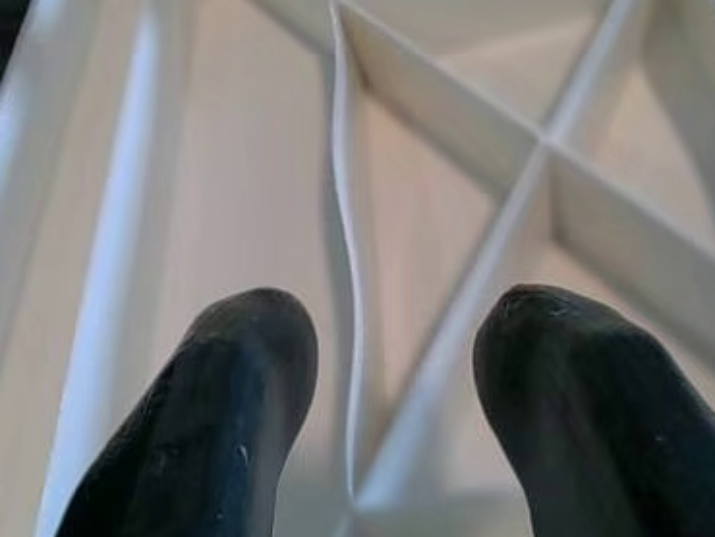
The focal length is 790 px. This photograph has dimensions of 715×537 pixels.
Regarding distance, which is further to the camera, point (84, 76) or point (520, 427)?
point (84, 76)

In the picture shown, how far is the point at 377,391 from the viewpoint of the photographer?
13.9 cm

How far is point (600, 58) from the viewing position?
17.0cm

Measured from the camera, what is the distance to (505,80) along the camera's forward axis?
0.191 meters

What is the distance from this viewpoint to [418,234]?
6.81 inches

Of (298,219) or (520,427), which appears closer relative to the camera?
(520,427)

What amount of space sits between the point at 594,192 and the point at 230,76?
0.383 ft

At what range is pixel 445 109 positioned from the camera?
18.7cm

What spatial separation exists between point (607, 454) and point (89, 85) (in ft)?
0.680

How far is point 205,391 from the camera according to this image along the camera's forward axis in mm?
71

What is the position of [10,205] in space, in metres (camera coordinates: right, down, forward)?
(-0.088, -0.016, 0.196)

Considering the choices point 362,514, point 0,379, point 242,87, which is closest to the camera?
point 362,514

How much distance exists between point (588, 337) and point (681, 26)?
0.139 m

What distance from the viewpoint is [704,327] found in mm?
146

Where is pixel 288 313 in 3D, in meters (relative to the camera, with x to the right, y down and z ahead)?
(-0.008, 0.006, 0.095)

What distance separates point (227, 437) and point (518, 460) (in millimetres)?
37

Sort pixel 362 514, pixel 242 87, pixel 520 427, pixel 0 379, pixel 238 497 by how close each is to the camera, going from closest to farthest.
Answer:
1. pixel 238 497
2. pixel 520 427
3. pixel 362 514
4. pixel 0 379
5. pixel 242 87

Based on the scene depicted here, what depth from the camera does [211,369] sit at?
0.243ft

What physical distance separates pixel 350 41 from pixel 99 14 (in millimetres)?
94

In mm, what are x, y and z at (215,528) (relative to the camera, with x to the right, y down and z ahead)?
(-11, 20, 60)

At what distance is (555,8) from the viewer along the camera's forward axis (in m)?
0.199

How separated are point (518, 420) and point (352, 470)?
4.4 centimetres

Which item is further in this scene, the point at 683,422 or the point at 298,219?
the point at 298,219
